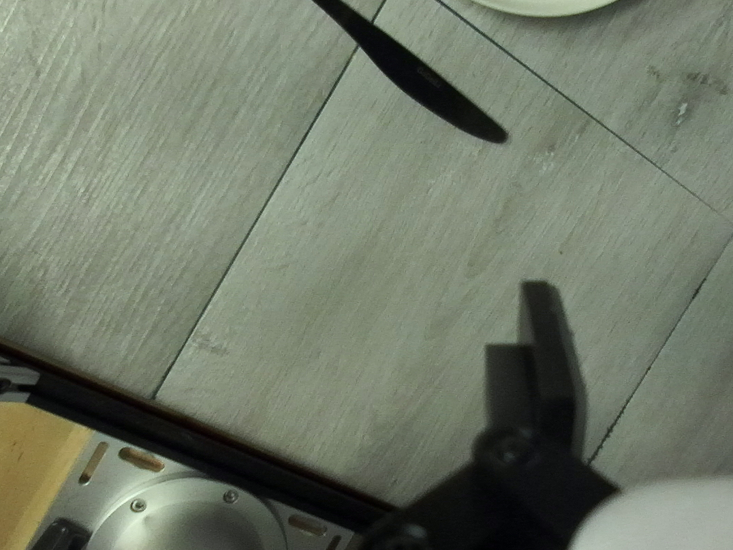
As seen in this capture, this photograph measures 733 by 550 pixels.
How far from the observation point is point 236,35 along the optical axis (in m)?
0.45

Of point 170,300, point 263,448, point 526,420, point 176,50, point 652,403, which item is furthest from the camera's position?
point 652,403

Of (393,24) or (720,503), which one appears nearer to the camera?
(720,503)

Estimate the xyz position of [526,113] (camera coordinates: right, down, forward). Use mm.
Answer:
(107, -108, 482)

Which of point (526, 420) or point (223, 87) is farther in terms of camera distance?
point (223, 87)

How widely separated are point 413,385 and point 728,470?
28.9 cm

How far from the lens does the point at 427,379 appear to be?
0.51 m

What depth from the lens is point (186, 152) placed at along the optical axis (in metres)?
0.46

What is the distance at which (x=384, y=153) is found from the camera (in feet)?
1.55

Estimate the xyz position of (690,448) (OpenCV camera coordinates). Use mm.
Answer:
(263, 141, 561)

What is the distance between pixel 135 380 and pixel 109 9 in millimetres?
219

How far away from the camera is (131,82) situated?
1.459 ft

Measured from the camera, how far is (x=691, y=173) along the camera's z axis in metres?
0.51

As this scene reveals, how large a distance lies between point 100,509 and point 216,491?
0.263 feet

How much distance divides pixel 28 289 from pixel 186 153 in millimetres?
122

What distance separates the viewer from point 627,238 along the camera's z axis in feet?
1.68

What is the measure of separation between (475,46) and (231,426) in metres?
0.29

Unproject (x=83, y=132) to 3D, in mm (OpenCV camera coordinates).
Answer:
(-159, -81, 447)

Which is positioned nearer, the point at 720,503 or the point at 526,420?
the point at 720,503

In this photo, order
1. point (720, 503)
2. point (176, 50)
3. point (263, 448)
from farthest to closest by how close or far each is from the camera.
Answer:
point (263, 448) → point (176, 50) → point (720, 503)

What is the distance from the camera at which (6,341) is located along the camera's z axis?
0.46m

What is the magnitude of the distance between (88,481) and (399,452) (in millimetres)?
201

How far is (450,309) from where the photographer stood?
0.50 metres
